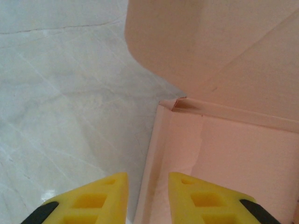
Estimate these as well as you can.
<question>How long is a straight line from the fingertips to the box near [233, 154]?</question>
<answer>approximately 9.2cm</answer>
